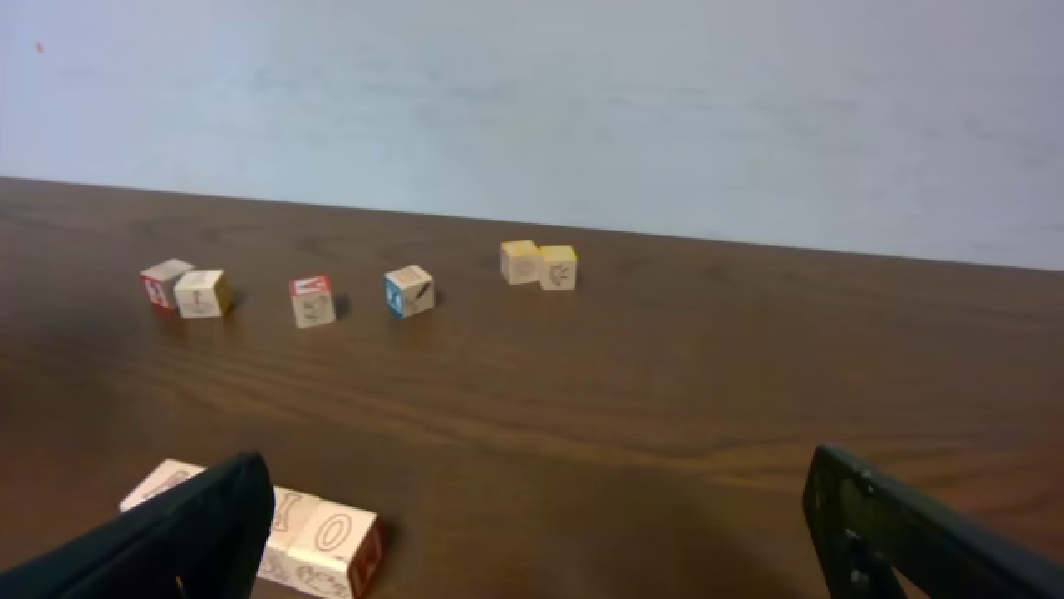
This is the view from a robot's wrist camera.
**Question:** To tow the end whitish-topped wooden letter cube at (x=308, y=290) toward the nearer side edge of the picture, do you pull it right?
A) no
B) yes
**Answer:** A)

**Question:** Would you need to add to the end whitish-topped wooden letter cube at (x=308, y=290)'s x-coordinate to reach the centre's x?
A) no
B) yes
**Answer:** B)

